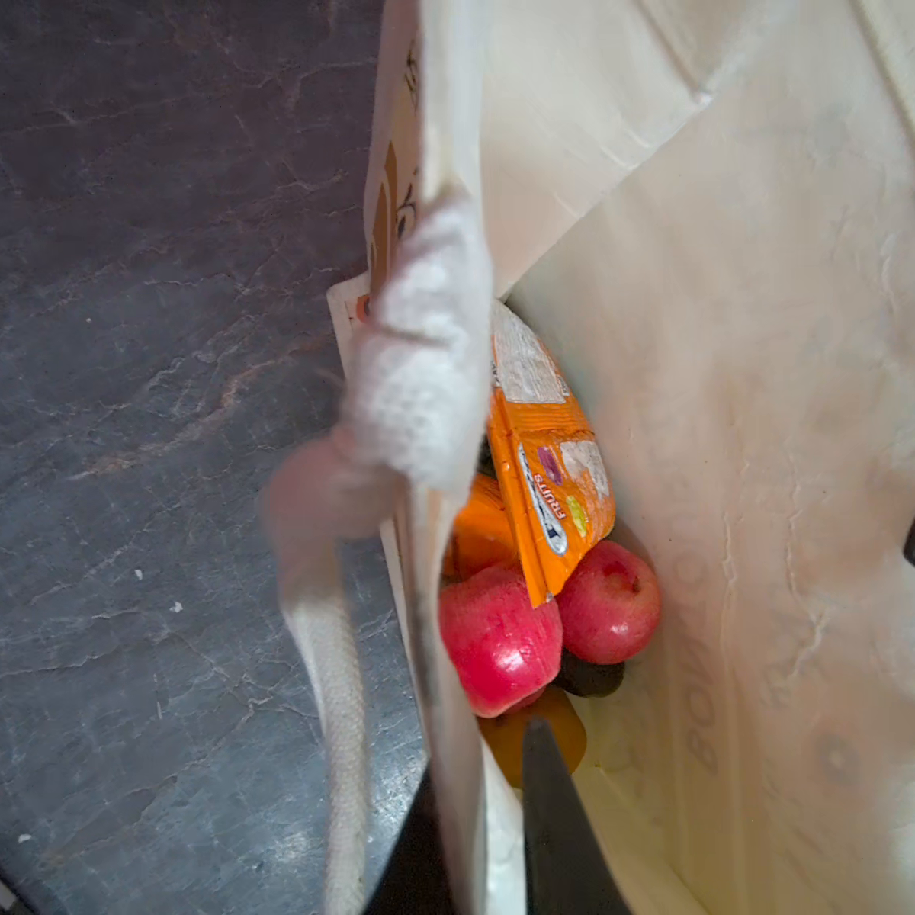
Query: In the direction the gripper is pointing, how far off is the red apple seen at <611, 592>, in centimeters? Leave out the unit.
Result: 14.0
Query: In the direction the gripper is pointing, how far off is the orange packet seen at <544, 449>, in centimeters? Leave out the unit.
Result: 13.6
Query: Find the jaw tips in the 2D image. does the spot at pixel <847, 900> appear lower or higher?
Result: lower
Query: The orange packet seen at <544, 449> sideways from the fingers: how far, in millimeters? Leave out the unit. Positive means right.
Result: +24
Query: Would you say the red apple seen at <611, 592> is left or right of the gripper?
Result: right
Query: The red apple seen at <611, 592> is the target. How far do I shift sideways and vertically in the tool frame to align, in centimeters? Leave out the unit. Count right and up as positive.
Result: +6.1, -8.6
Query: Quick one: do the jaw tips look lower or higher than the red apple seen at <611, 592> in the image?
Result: lower
